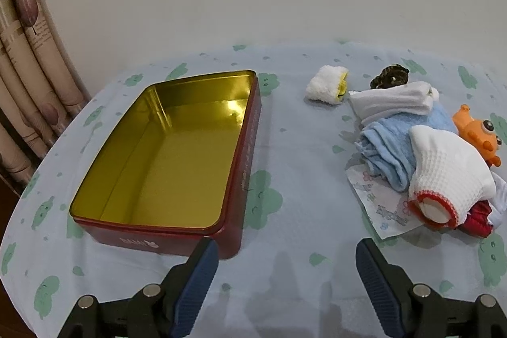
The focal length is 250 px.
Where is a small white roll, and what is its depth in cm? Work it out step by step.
Position in the image: (327, 90)
Endpoints: (310, 79), (347, 88)
Span in the image = sqrt((347 - 310)**2 + (88 - 79)**2) = 38 px
Real span ~ 5.0 cm
Depth = focal length * real span / span in the image = 250 * 5.0 / 38 = 32.9 cm
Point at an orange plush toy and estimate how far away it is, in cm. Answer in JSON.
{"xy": [479, 133], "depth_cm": 20.0}
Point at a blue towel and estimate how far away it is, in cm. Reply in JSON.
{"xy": [390, 145], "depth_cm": 20.0}
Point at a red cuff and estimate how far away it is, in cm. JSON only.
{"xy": [479, 220], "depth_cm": 16.0}
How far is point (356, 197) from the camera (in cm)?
22.6
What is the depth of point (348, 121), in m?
0.30
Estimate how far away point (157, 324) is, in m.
0.06
